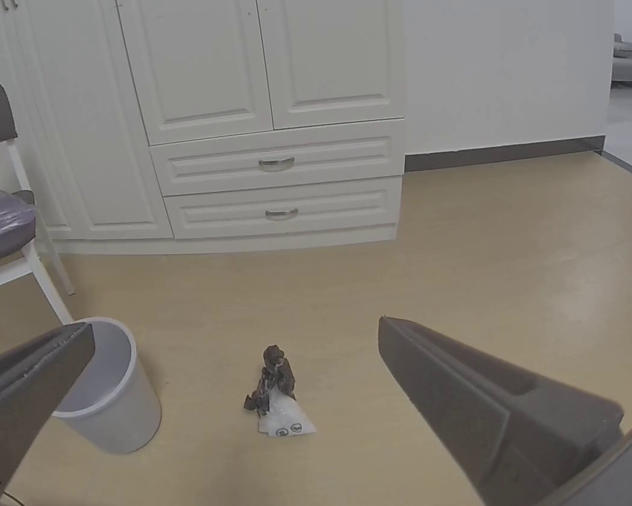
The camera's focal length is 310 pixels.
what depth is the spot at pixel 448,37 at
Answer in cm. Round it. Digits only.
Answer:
121
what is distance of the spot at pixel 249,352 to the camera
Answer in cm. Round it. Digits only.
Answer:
80
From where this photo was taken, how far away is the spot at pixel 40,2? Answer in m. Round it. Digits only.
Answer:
0.47
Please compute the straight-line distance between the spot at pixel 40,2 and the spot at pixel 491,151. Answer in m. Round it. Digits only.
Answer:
2.10
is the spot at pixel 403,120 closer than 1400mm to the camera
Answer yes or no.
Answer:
Yes.
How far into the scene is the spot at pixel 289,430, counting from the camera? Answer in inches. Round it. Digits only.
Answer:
24
